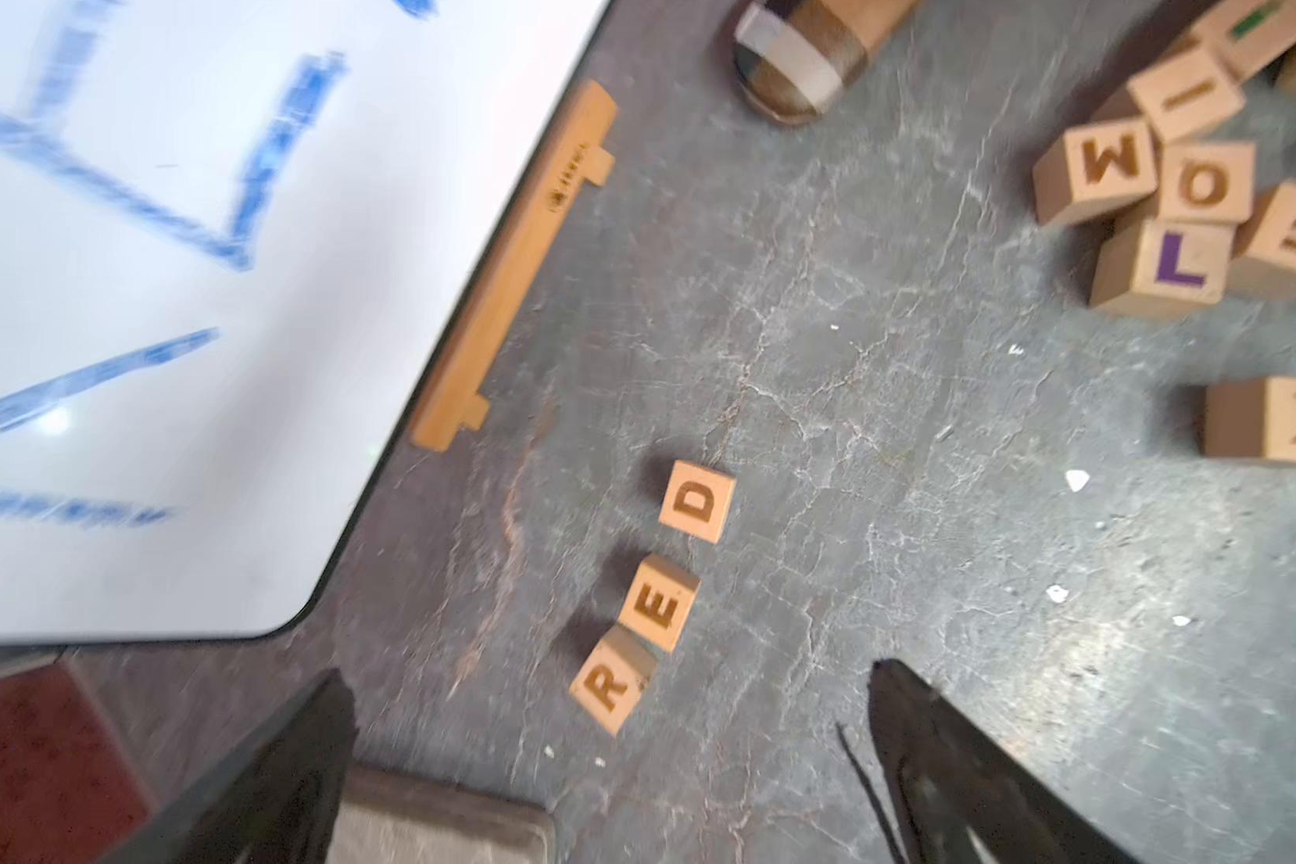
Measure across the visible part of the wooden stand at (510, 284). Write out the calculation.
True size ~ 19.4 cm
Opposite edges: (428, 449), (607, 94)
Apparent size = sqrt((607 - 428)**2 + (449 - 94)**2) = 398 px
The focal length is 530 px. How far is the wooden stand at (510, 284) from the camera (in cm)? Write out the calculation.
Depth = focal length * true size / apparent size = 530 * 19.4 / 398 = 25.8 cm
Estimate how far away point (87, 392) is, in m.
0.195
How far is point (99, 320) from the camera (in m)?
0.190
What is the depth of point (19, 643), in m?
0.208
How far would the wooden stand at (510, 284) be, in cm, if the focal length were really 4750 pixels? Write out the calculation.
Depth = focal length * true size / apparent size = 4750 * 19.4 / 398 = 231.5 cm
